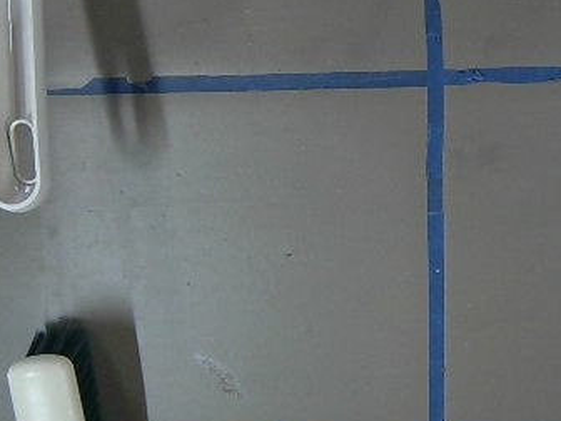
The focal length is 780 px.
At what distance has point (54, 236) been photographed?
51.4 cm

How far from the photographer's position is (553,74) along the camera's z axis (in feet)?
1.50

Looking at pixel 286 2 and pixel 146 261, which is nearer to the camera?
pixel 286 2

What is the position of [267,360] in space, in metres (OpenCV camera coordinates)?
(-0.008, 0.097, 0.513)

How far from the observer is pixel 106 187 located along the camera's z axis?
0.50 metres

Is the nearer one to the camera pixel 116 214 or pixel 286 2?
pixel 286 2

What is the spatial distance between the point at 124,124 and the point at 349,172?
0.471 ft

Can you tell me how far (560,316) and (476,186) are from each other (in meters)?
0.10

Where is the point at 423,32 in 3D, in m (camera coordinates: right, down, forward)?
(0.086, -0.108, 0.462)

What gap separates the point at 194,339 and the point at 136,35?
196 mm

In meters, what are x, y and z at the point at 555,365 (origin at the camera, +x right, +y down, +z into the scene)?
(0.177, 0.100, 0.492)

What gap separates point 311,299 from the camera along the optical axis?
0.50m

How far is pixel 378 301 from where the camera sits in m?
0.50

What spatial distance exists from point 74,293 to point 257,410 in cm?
14.1

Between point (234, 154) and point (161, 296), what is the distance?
0.10m

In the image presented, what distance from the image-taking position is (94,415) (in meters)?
0.53

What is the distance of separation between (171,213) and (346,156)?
11.7 cm

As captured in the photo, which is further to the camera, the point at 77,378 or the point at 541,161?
the point at 77,378

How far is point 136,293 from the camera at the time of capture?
0.52 meters

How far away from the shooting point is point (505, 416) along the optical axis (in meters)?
0.50

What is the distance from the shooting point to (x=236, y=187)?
0.49m
